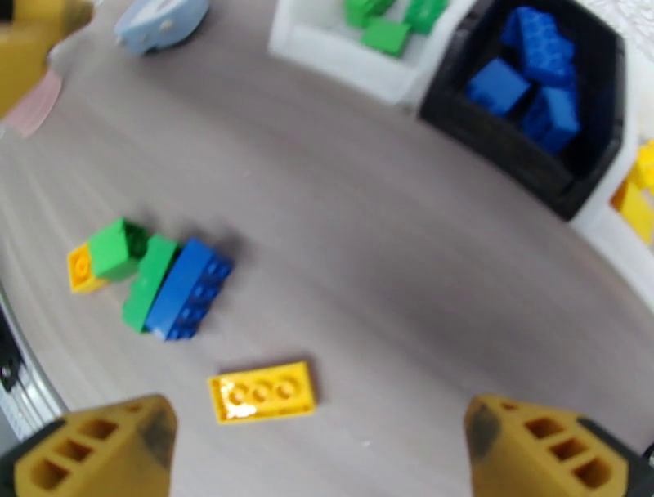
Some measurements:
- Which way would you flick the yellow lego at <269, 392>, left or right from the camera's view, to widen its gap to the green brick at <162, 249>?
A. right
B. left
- A.
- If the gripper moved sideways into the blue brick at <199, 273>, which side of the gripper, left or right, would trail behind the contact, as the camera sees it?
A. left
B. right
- B.
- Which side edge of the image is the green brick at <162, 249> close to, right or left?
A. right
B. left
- B.
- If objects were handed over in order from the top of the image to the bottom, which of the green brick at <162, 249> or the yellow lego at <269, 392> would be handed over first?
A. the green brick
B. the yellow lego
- A.
